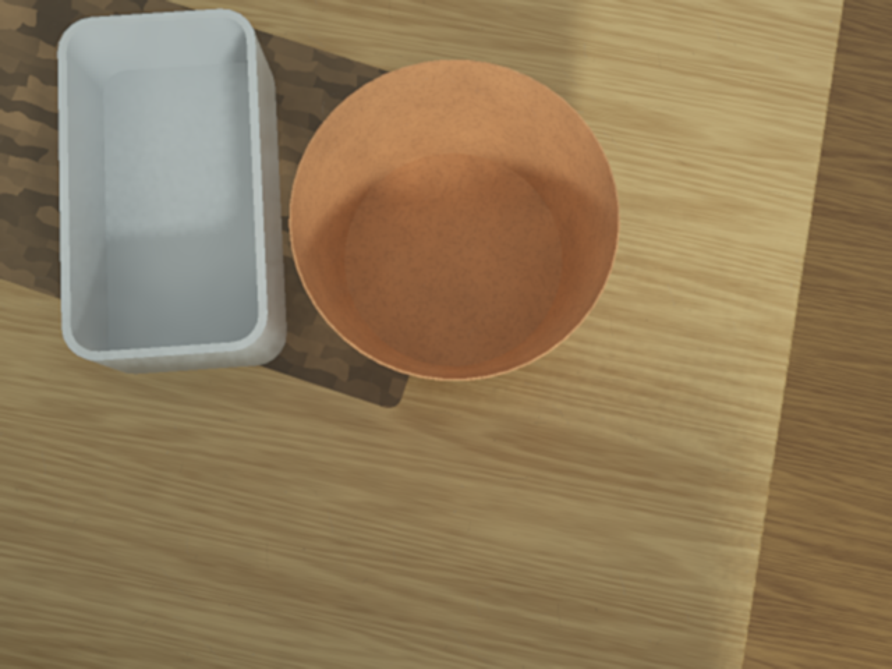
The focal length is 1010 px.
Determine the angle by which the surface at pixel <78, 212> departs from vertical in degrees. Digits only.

0

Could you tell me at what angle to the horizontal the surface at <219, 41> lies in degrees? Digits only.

90

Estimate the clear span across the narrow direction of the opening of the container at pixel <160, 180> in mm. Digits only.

148

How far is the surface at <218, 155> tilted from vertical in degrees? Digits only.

90

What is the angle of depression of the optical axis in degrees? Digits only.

81

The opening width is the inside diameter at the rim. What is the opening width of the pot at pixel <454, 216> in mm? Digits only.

245

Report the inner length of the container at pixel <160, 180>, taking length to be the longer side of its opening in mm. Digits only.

272

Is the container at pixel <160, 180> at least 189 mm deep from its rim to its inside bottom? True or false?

false

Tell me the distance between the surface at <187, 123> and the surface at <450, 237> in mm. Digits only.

261

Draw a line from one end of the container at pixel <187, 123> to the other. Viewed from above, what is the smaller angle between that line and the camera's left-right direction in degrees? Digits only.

86

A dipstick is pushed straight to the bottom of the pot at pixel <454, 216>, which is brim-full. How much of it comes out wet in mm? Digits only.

140

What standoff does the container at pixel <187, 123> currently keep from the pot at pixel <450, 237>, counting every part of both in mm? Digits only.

35

